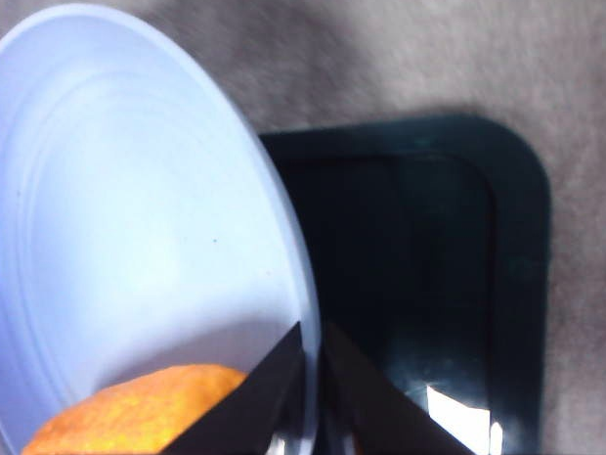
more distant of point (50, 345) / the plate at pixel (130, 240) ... point (50, 345)
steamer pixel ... not in frame
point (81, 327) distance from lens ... 20.1 cm
